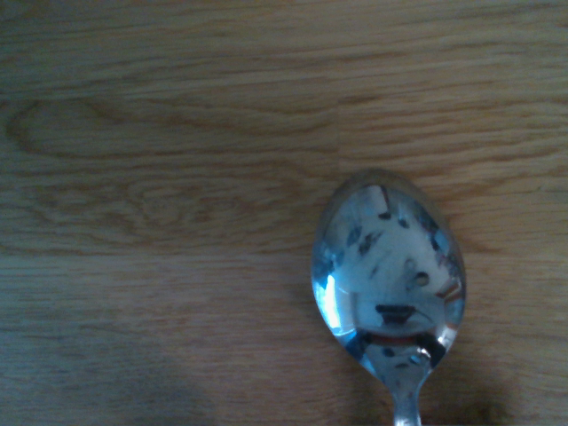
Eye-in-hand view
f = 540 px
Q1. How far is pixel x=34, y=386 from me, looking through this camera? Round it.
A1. Its depth is about 0.17 m.

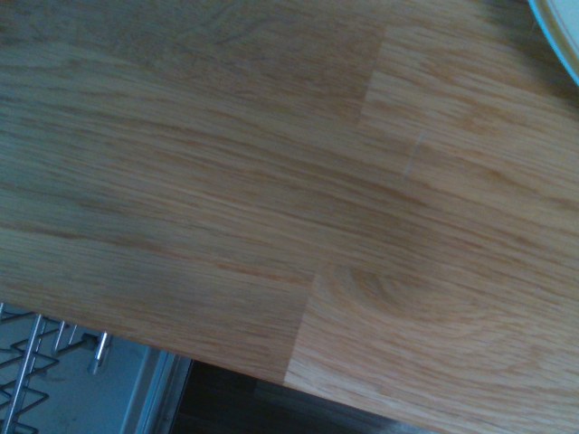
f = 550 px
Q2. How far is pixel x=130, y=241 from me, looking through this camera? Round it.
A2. Its depth is about 0.23 m.

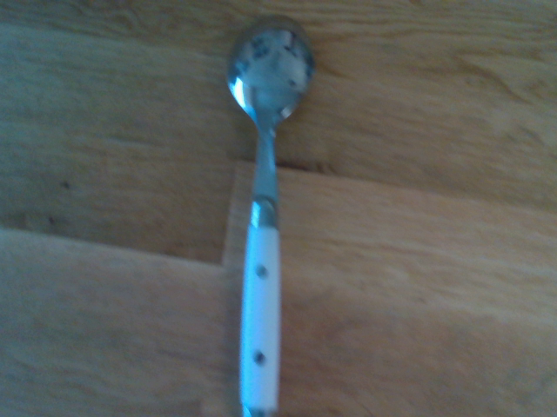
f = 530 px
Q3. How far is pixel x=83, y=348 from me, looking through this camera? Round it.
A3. Its depth is about 0.26 m.

